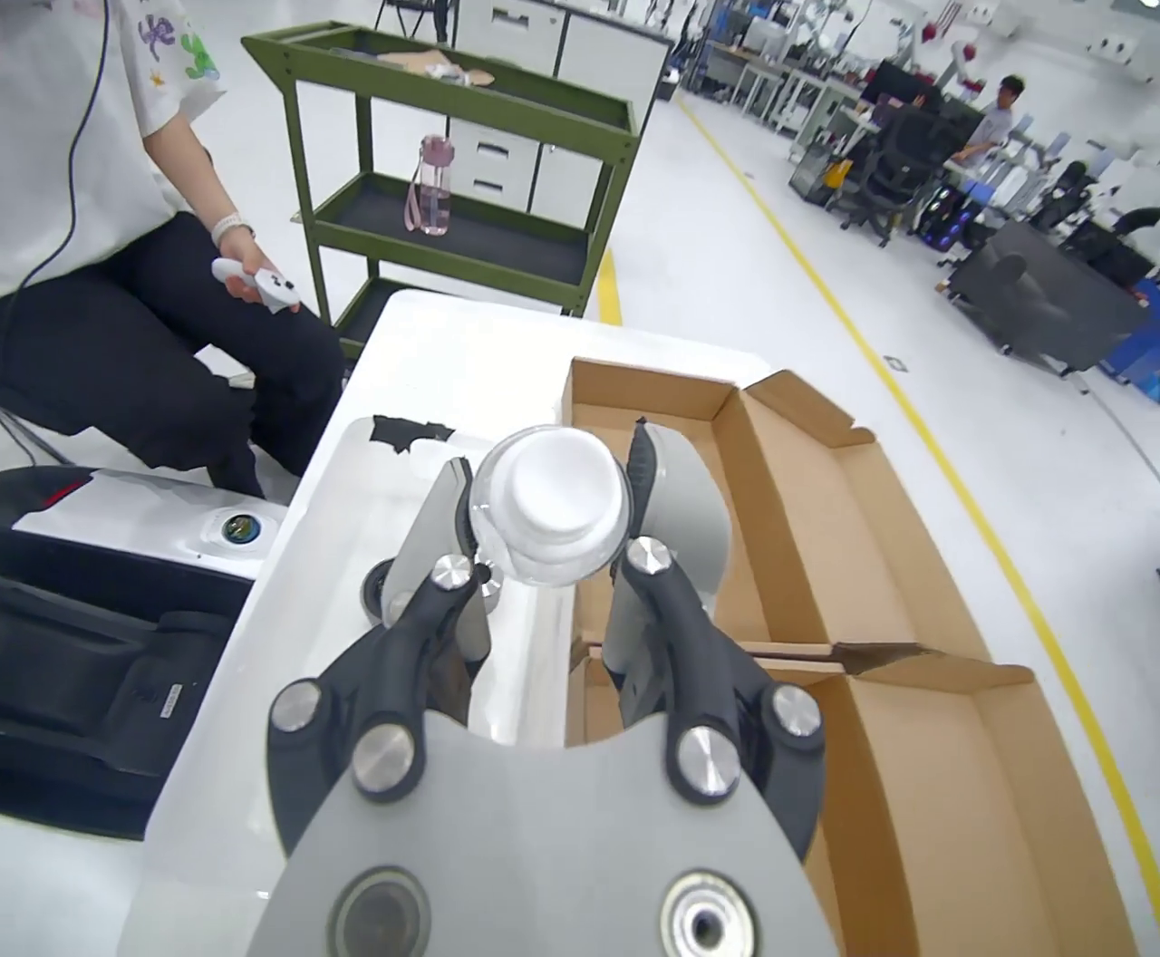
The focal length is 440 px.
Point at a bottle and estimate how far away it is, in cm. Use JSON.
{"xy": [429, 198], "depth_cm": 105.3}
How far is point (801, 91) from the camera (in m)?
4.351
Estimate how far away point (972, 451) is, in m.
1.772
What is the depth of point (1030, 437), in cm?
196.8
